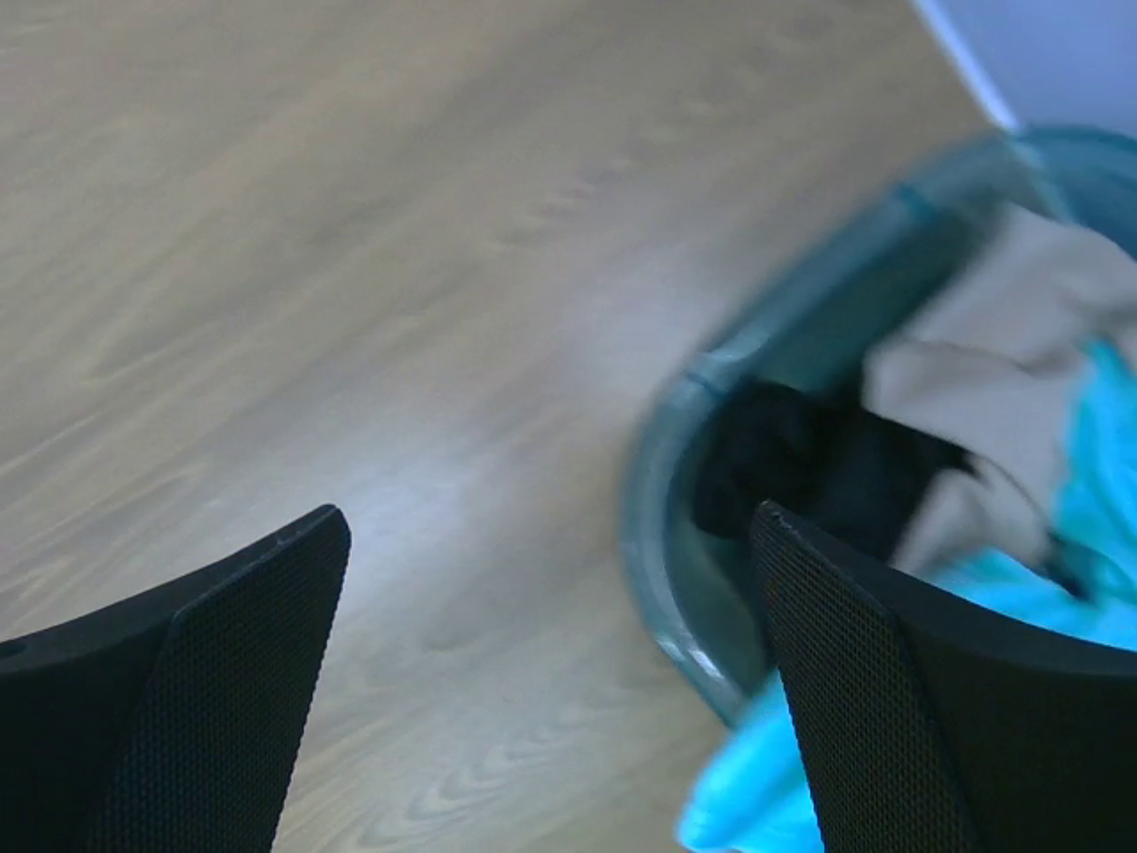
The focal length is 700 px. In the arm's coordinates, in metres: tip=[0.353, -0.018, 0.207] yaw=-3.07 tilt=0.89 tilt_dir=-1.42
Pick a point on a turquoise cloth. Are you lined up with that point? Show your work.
Turquoise cloth: pixel (748, 804)
Spot straight below the gripper: (601, 476)
Error right in the image ≈ 0.055 m
Error up in the image ≈ -0.109 m
Image right, in the arm's axes = (cos(yaw), sin(yaw)) = (cos(-3.07), sin(-3.07)) = (-0.997, -0.072)
Image up, in the arm's axes = (-sin(yaw), cos(yaw)) = (0.072, -0.997)
Move = error right · image right + error up · image up = 0.055 · (-0.997, -0.072) + (-0.109) · (0.072, -0.997) = (-0.063, 0.105) m
Goal = tip + move = (0.353, -0.018) + (-0.063, 0.105) = (0.290, 0.087) m
Distance to move = √((-0.063)² + 0.105²) = 0.122 m
Lined up (within 0.02 m)? 0.122 ≥ 0.02, so no
